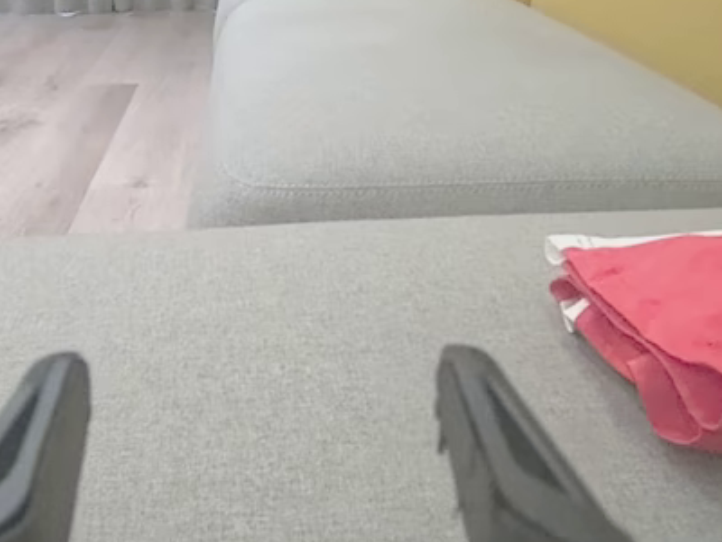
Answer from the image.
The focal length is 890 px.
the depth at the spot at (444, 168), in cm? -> Approx. 79.4 centimeters
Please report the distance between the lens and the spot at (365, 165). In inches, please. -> Approx. 31.2 inches
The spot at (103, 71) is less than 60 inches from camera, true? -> No
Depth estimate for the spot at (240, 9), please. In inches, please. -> Approx. 62.8 inches
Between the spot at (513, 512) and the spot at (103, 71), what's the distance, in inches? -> Approx. 108.0 inches
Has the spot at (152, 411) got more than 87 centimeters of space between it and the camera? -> No
